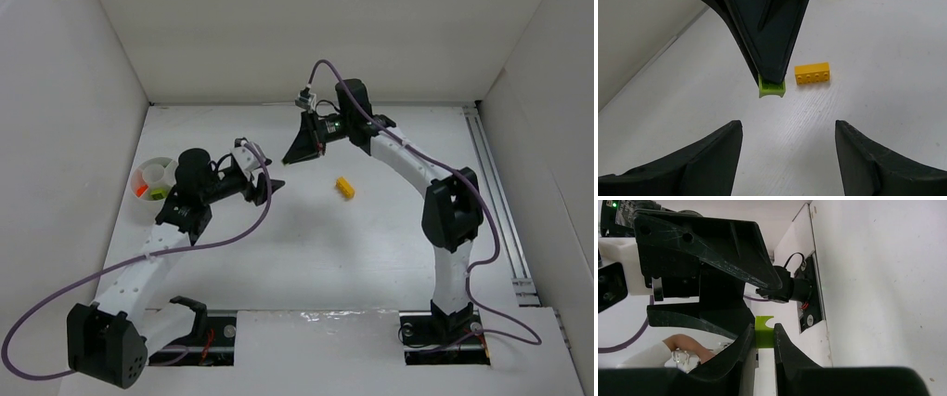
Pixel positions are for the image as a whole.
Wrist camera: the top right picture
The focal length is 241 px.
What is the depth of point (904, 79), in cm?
43.7
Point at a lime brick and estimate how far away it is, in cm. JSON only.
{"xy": [771, 87], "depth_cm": 15.3}
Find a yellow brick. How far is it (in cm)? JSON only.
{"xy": [812, 74], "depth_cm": 43.7}
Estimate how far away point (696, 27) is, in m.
0.58
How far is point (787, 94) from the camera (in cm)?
45.1
